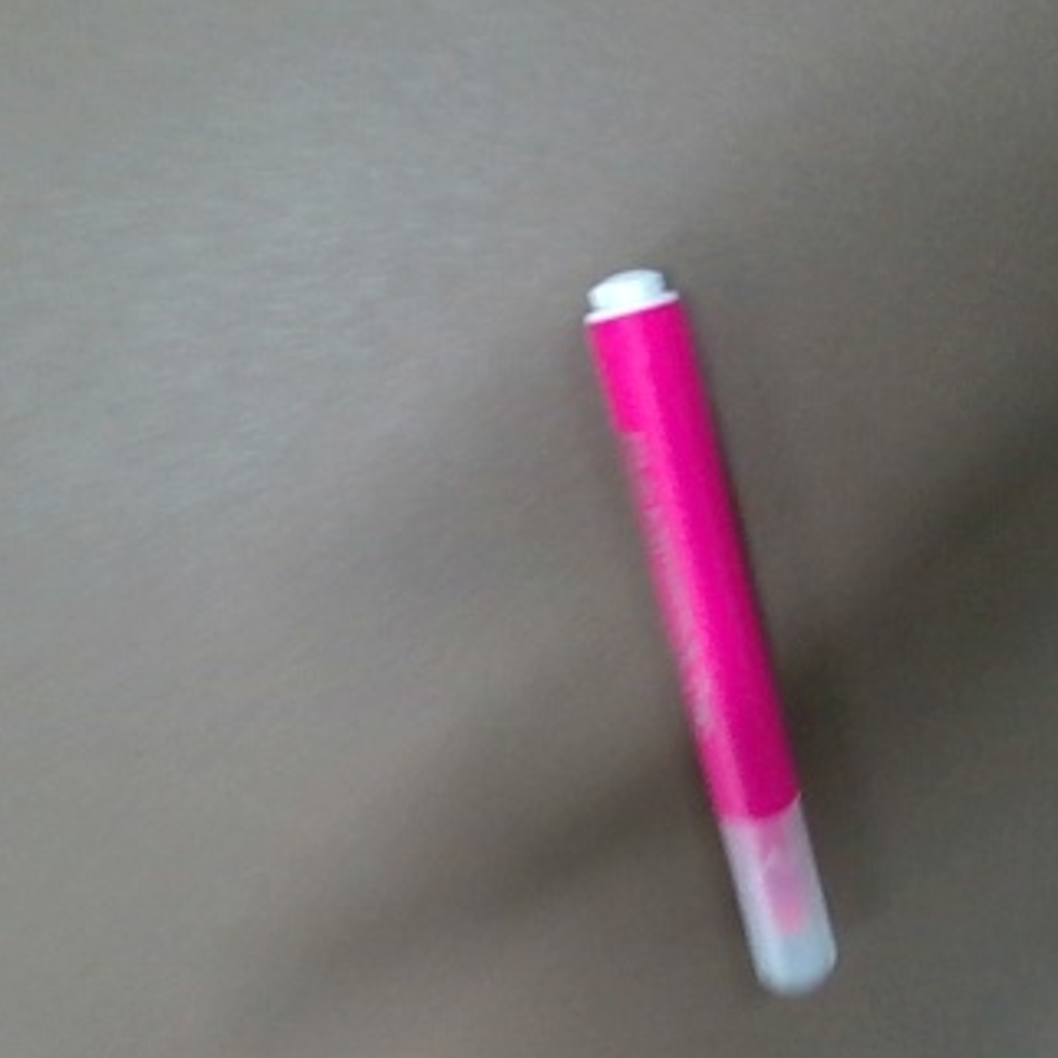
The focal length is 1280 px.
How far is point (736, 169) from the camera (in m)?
0.215
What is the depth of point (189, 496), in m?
0.226
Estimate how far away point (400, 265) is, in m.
0.217
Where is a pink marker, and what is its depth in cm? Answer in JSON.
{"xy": [637, 324], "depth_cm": 21.1}
